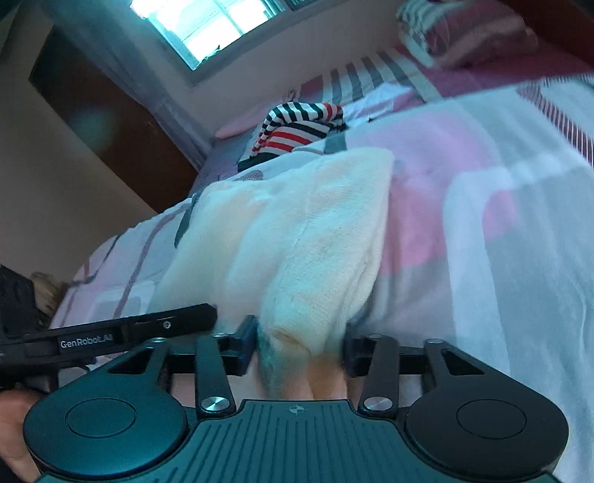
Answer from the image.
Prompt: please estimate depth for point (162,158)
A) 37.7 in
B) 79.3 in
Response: B

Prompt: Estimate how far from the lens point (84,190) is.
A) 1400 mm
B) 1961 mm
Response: B

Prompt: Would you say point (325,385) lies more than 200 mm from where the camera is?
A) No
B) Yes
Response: A

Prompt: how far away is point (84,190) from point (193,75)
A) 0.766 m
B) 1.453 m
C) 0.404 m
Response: B

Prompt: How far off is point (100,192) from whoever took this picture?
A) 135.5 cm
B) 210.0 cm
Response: B

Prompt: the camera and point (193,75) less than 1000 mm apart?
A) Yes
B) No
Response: B

